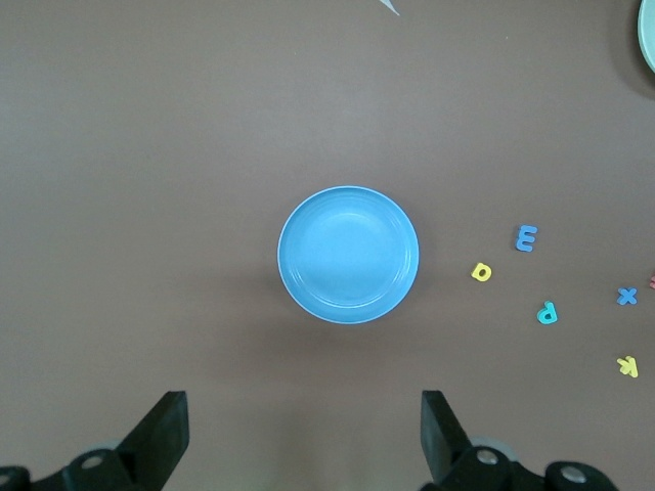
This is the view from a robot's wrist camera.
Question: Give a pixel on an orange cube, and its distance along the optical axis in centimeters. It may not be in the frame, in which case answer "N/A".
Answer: N/A

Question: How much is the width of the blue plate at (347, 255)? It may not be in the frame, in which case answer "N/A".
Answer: 19.7 centimeters.

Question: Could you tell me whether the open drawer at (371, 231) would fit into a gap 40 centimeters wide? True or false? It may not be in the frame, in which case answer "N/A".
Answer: N/A

